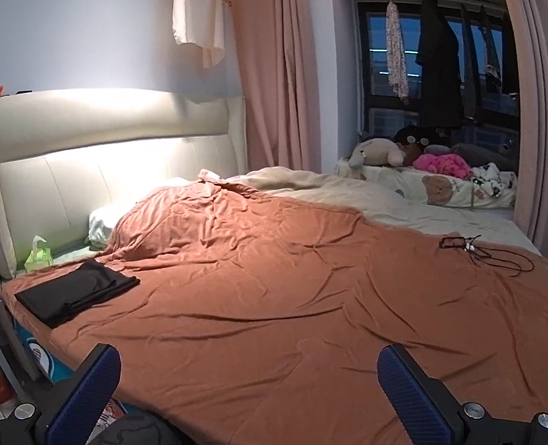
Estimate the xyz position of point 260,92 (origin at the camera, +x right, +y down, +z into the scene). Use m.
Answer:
(-0.077, -0.859, 1.965)

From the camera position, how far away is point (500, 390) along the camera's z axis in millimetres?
244

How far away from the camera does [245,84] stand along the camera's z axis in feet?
6.487

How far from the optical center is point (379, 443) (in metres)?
0.214

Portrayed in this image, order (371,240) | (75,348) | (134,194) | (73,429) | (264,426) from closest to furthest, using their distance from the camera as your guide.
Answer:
(73,429), (264,426), (75,348), (371,240), (134,194)

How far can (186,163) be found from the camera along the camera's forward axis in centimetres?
147.0

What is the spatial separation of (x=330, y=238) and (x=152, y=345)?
47.3cm

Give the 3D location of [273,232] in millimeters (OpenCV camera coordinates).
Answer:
(-2, 24, 784)

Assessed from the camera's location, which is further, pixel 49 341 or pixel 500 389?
pixel 49 341

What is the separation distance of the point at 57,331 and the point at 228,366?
0.920 feet

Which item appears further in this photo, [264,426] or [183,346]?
[183,346]

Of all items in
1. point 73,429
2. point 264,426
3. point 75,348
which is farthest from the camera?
point 75,348

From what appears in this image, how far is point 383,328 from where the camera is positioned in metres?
0.379

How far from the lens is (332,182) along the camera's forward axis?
4.327 feet

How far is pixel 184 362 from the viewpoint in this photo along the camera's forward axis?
33.0 cm

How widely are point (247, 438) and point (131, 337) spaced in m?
0.219

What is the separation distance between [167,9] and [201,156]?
117.2cm

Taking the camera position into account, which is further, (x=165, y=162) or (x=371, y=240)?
(x=165, y=162)

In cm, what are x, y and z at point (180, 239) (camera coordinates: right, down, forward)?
(-22.6, 3.9, 74.1)

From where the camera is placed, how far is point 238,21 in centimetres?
186.2

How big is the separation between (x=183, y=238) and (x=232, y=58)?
1722 mm

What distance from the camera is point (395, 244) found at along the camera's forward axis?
0.669m

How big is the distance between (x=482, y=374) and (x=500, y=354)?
57 millimetres
